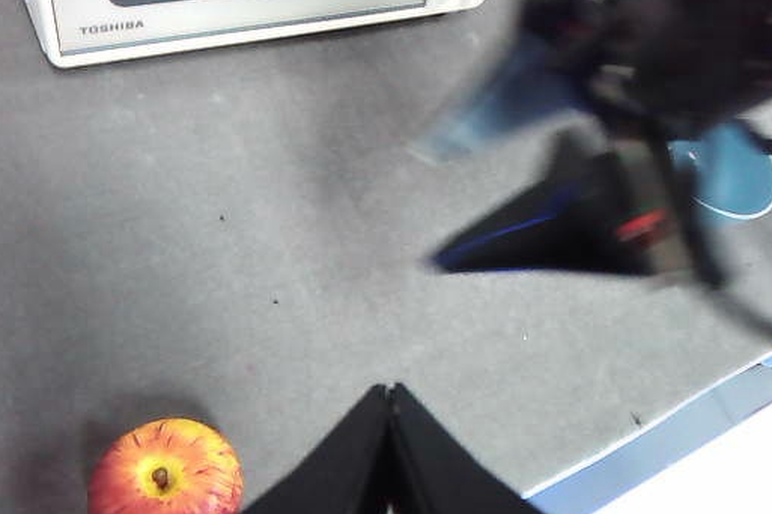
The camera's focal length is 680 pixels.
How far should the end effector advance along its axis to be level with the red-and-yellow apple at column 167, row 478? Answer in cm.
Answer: 17.6
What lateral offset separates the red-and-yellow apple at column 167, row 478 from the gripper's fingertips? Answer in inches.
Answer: 4.3 left
